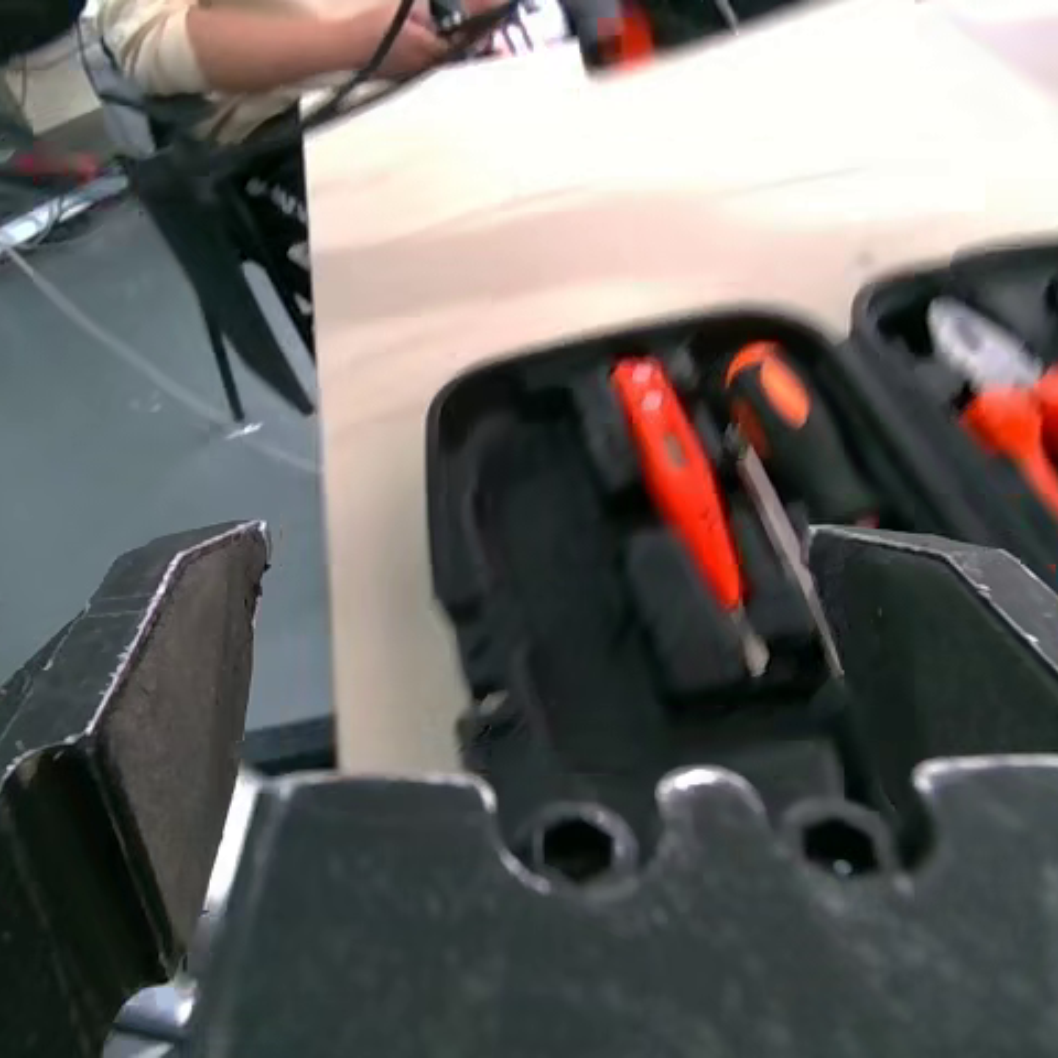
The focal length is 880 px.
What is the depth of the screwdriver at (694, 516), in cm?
27.2
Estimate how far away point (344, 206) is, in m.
0.477
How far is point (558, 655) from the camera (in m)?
0.247
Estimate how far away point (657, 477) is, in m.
0.268
